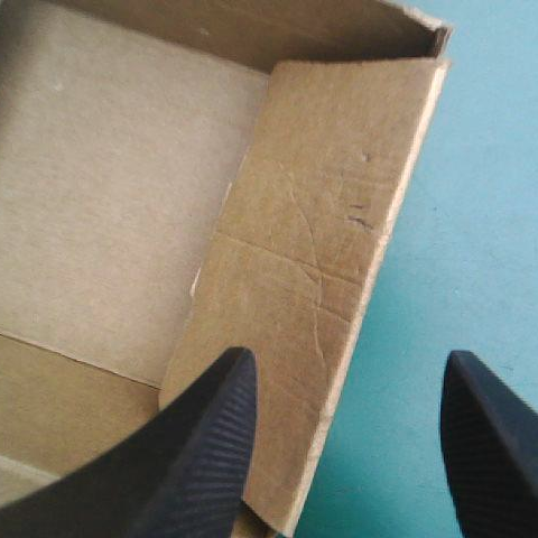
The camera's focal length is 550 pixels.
**Question:** How far forward is the box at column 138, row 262, measured from the fingertips along where the gripper points? (Unit: centimeters)
**Answer:** Approx. 17.0 cm

**Question:** Am I to the right of the box, meaning I should slide left?
**Answer:** Yes

